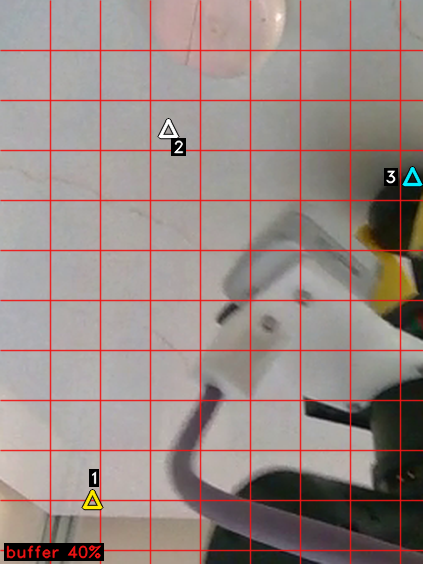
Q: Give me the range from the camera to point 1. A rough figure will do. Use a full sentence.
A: In this image, the depth of point 1 is roughly 810 mm.
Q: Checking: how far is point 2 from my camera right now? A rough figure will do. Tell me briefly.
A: The picture puts point 2 at a depth of 307 mm.
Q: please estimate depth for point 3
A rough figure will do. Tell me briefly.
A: From the lens, point 3 is about 307 mm away.
